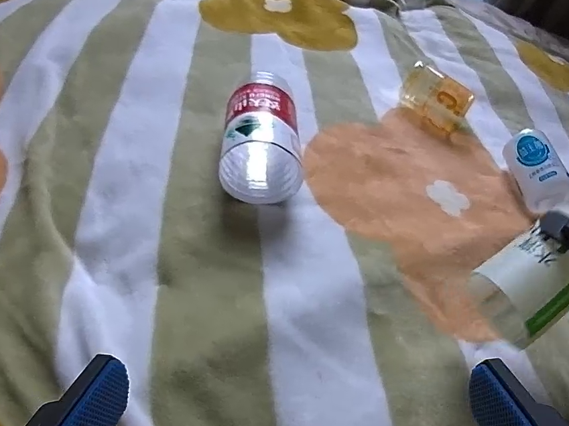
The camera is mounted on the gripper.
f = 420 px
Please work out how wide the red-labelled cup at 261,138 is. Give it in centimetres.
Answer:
6
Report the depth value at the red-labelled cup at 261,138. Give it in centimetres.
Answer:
28
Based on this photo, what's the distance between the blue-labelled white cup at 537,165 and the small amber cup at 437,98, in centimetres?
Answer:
13
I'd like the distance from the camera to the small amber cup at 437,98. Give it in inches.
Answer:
17
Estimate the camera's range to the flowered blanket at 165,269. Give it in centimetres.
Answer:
25
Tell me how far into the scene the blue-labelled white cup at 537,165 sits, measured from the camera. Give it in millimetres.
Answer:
363
